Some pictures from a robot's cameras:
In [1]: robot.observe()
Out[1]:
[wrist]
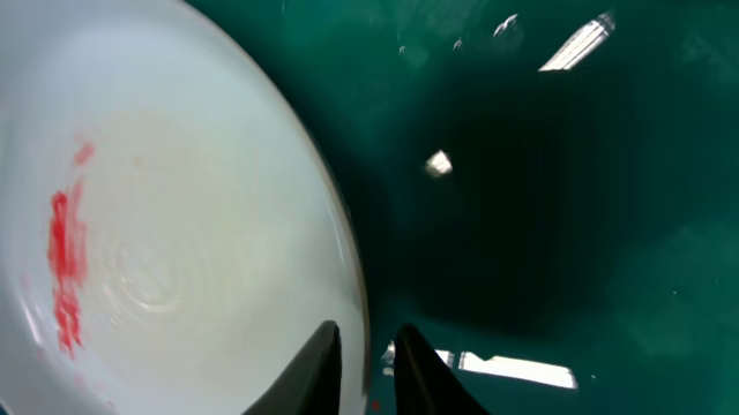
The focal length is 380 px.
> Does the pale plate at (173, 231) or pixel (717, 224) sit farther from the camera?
The pale plate at (173, 231) is the more distant one.
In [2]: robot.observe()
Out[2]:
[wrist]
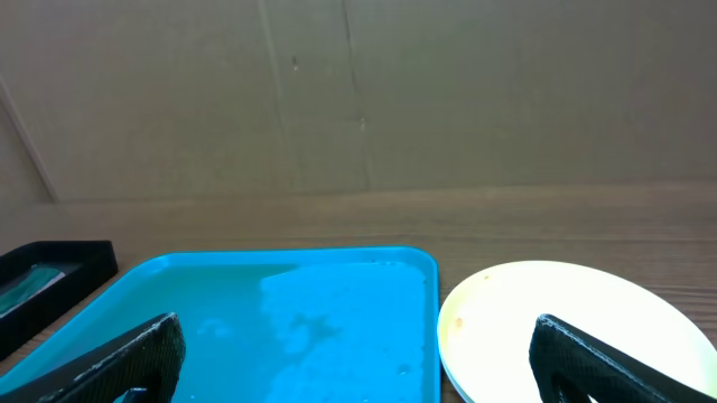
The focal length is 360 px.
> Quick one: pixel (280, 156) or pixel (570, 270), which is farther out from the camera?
Probably pixel (280, 156).
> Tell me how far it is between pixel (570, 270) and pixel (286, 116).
Somewhere around 19.7 in.
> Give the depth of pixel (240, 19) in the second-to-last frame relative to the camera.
Roughly 4.3 in from the viewpoint.
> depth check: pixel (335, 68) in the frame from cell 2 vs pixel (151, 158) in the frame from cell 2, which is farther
I'd go with pixel (151, 158) in the frame from cell 2.
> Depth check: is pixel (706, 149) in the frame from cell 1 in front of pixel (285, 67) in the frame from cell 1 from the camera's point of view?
Yes
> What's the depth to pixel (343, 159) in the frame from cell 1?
4.2 in, roughly.
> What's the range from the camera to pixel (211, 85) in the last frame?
26.1 in.
